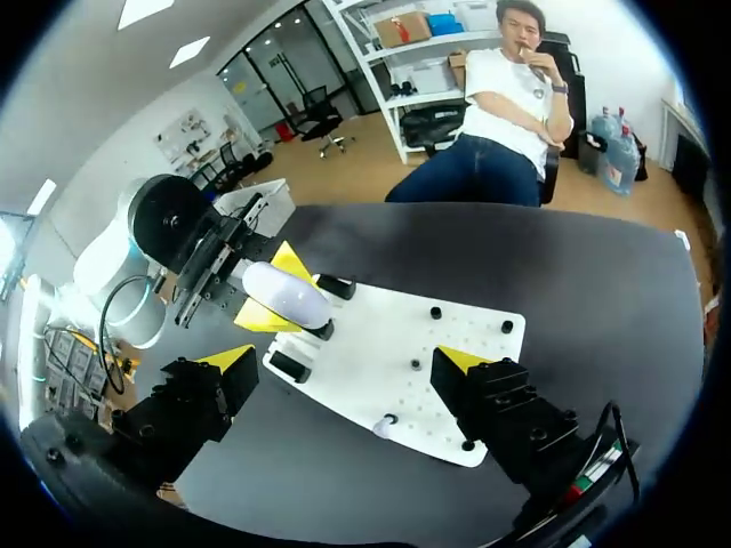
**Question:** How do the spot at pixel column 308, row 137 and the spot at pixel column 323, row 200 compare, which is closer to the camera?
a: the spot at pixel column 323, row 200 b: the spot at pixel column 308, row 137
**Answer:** a

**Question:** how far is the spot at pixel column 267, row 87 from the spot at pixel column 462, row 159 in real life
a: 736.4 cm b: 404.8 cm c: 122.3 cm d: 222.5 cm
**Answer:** b

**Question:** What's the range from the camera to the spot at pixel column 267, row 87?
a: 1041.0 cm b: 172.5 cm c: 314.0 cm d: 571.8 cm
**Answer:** c

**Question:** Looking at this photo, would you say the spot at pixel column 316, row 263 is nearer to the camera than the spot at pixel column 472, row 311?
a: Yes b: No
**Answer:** b

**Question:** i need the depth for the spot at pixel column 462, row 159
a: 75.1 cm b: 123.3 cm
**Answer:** a

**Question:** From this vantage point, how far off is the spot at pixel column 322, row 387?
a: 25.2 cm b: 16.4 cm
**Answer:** a

